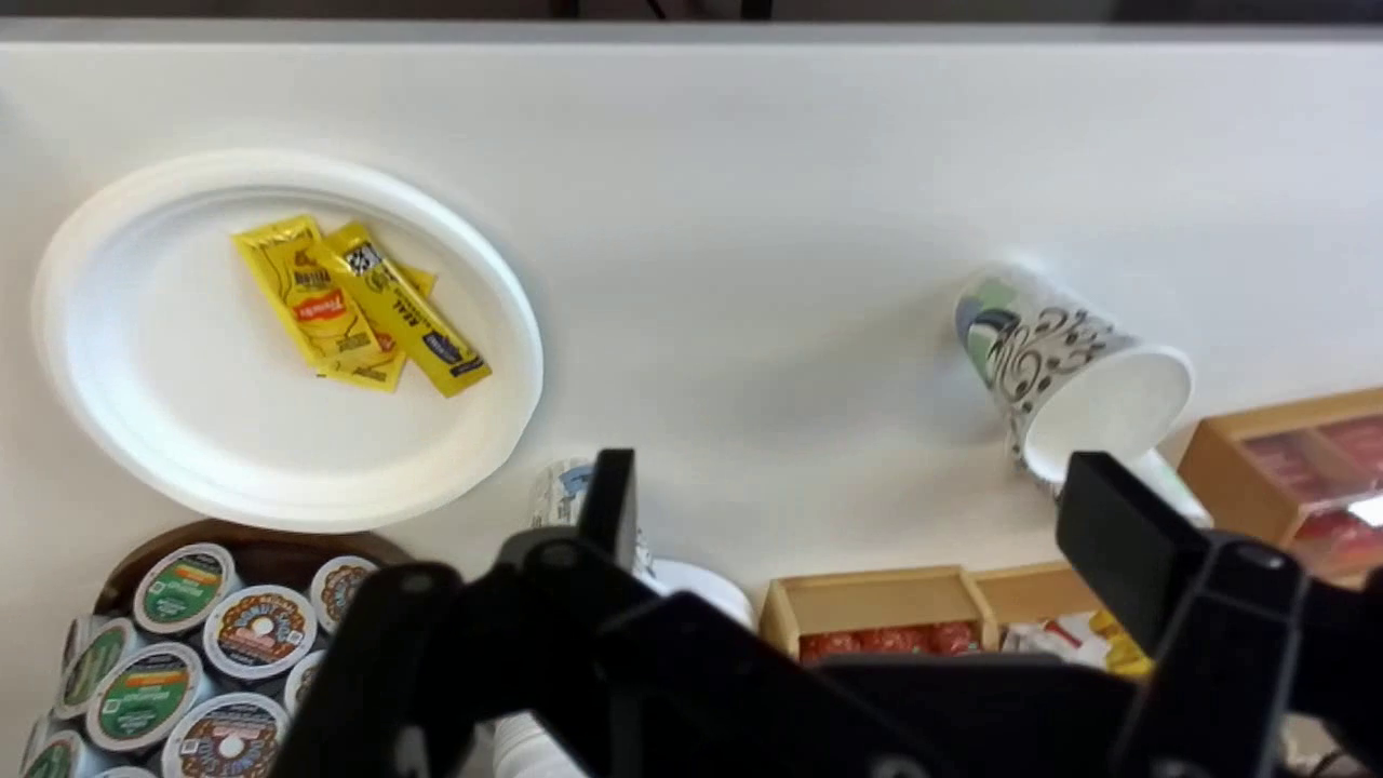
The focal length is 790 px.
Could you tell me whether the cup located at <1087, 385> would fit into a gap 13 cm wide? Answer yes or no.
Yes
